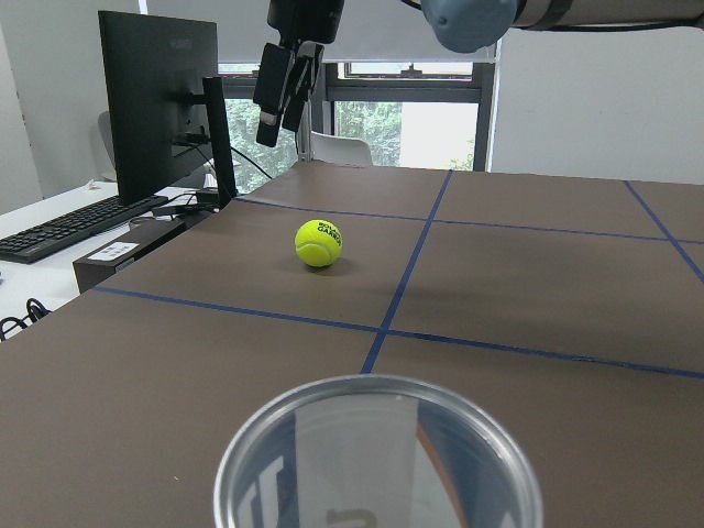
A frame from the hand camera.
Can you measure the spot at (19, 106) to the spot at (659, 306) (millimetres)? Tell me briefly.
A string stretched from the spot at (19, 106) to the spot at (659, 306) would measure 2163 millimetres.

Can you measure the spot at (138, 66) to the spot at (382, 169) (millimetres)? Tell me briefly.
A string stretched from the spot at (138, 66) to the spot at (382, 169) would measure 604 millimetres.

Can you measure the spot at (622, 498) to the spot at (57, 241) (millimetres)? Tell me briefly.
A string stretched from the spot at (622, 498) to the spot at (57, 241) would measure 1087 millimetres.

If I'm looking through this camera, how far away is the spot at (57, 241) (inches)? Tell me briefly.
The estimated depth of the spot at (57, 241) from the camera is 41.8 inches.

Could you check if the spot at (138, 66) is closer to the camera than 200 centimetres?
Yes.

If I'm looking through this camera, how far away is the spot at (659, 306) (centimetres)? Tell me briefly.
The z-distance from the camera to the spot at (659, 306) is 63.9 centimetres.

